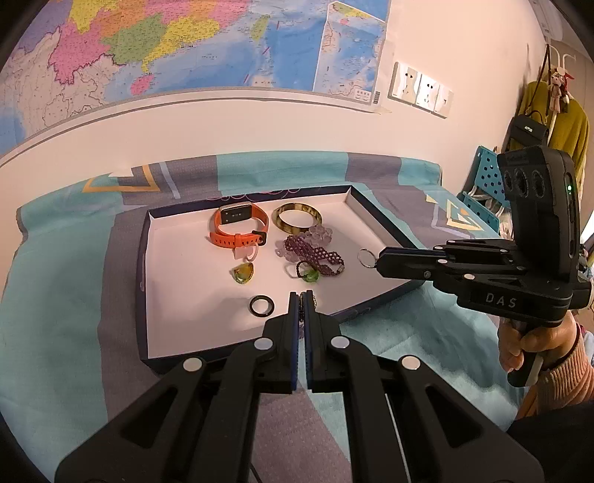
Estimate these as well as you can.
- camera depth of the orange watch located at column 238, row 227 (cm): 28
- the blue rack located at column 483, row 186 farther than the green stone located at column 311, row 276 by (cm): 45
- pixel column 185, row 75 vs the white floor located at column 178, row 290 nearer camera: white floor located at column 178, row 290
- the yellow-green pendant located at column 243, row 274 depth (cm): 21
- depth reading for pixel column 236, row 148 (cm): 35
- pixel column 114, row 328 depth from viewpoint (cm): 15
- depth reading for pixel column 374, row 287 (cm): 24
